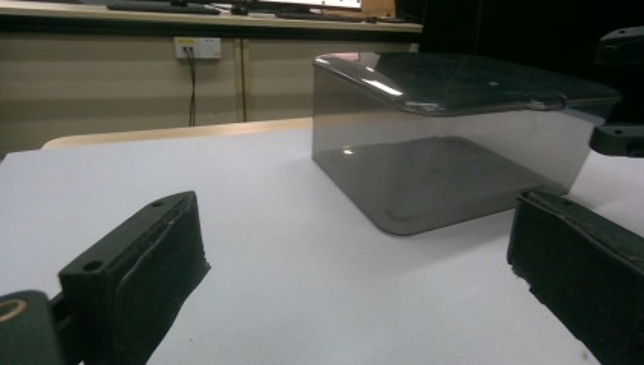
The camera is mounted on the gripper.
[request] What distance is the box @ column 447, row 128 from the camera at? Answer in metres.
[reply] 0.209 m.
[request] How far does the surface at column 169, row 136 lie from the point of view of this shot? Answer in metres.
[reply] 0.439 m.
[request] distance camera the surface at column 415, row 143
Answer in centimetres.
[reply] 21.1 cm.
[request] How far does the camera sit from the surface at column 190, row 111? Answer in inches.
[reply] 55.0 in.
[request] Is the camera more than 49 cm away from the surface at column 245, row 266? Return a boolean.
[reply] False
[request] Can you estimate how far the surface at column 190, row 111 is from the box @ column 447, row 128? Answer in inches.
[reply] 54.1 in.
